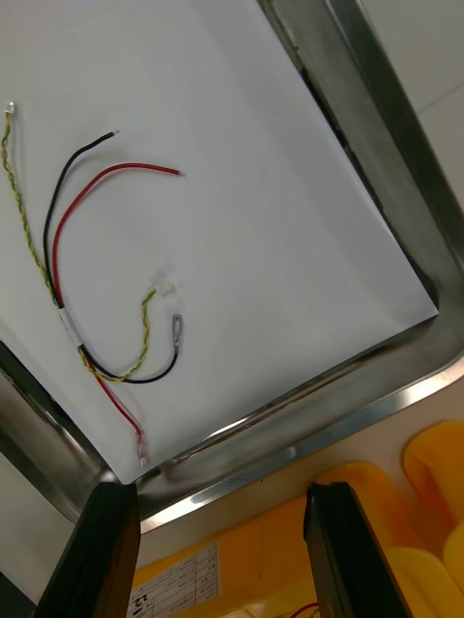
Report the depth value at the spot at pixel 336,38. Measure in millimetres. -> 144 mm
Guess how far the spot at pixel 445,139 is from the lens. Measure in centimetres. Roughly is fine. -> 18 cm
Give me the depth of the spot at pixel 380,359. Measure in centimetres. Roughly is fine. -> 20 cm
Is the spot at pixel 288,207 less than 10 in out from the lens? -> yep
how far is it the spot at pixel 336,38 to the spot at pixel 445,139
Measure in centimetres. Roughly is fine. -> 7 cm
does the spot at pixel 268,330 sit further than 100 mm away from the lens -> yep
